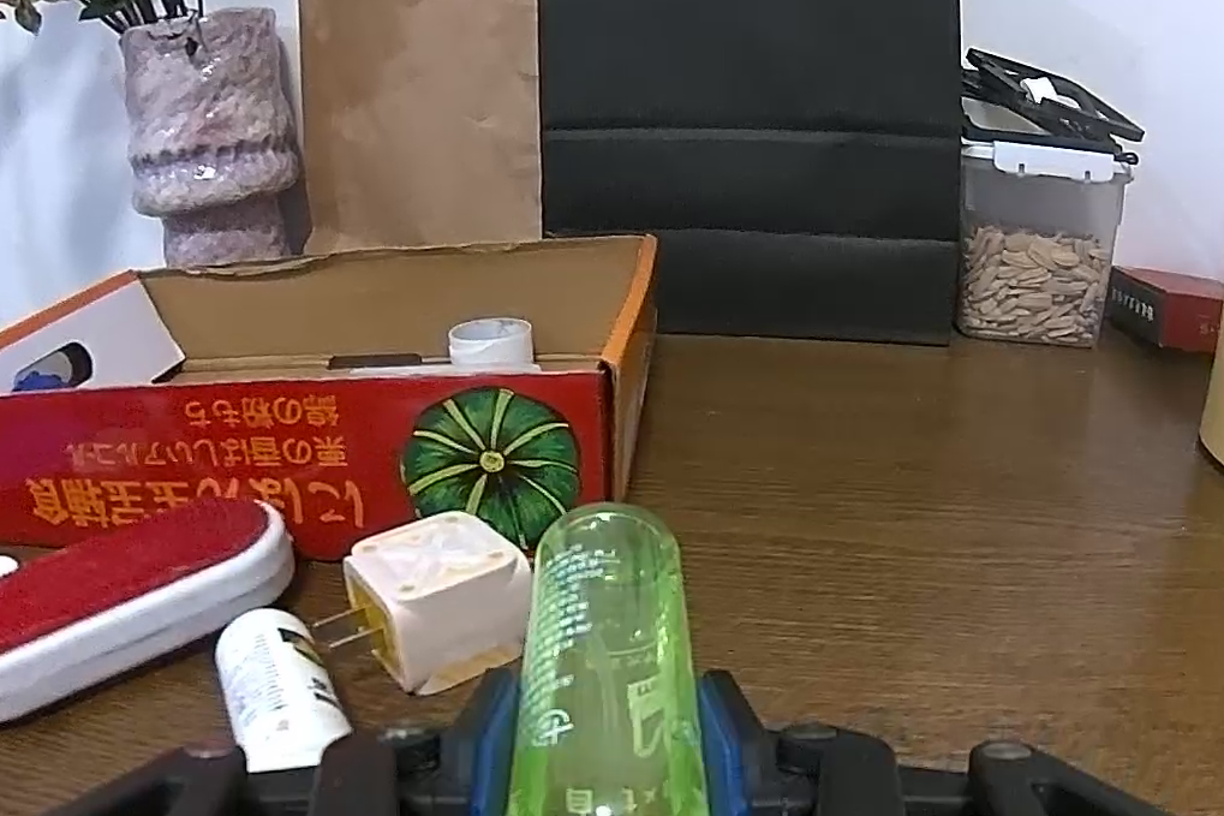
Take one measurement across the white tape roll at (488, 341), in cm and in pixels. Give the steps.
Physical span ≈ 4.4 cm
Edges: (448, 343), (532, 343)
Span in the image = 532 − 448 = 84 px
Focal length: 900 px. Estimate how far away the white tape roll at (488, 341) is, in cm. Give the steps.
Depth = focal length × physical span ÷ span in the image = 900 × 4.4 ÷ 84 = 47.1 cm
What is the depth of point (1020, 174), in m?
0.463
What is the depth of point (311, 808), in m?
0.077
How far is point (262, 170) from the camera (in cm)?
59.9
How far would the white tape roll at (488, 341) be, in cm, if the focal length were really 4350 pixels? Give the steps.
Depth = focal length × physical span ÷ span in the image = 4350 × 4.4 ÷ 84 = 227.9 cm
